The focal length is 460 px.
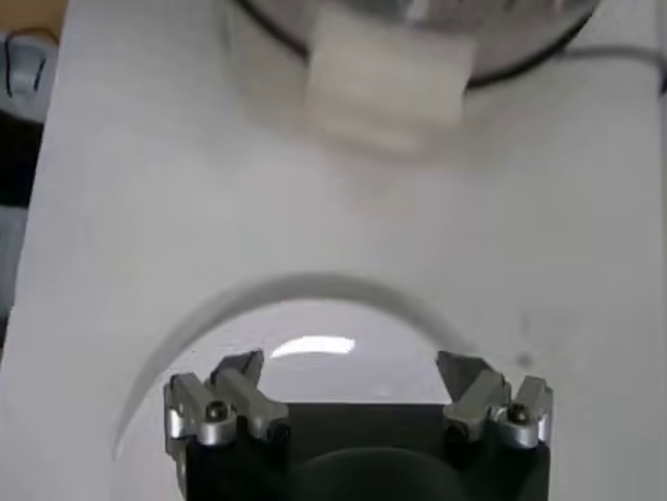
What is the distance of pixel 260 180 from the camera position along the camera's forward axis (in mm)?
406

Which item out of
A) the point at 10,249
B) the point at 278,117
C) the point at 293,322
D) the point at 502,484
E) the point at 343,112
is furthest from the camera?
the point at 10,249

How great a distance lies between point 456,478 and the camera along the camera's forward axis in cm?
13.0

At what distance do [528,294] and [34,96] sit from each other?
1.049 meters

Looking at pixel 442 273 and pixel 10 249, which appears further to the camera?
pixel 10 249

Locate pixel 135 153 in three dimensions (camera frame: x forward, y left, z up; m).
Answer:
(0.398, 0.175, 0.085)

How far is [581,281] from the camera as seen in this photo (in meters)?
0.428

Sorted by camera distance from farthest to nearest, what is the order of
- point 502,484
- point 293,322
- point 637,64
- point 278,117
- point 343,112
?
point 637,64 > point 278,117 > point 293,322 > point 343,112 > point 502,484

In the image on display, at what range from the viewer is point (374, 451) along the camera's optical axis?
0.138m

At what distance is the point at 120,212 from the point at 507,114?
1.216 feet

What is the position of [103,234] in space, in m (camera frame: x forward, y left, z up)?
(0.385, 0.196, 0.014)

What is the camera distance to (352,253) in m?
0.405

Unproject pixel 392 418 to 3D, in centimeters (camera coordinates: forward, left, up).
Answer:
(15.9, -2.1, -5.9)

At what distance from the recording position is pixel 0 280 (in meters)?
0.860

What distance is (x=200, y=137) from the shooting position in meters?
0.406

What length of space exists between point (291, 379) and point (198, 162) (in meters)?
0.206

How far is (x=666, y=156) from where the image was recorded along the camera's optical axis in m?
0.458

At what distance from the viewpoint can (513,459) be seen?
141 millimetres

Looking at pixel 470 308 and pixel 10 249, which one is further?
pixel 10 249

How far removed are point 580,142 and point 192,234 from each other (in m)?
0.381

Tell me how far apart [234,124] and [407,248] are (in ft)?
0.632

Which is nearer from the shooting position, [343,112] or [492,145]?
[343,112]

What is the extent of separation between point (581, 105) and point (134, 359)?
48.1 cm
